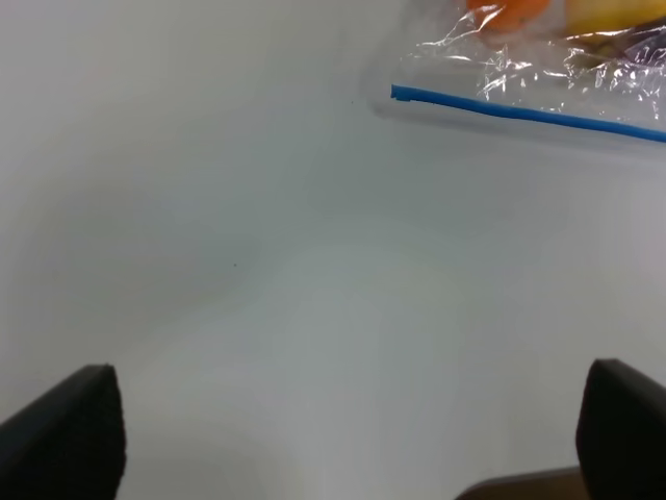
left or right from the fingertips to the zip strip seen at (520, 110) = right
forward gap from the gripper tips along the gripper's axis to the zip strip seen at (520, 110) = 36.8 centimeters
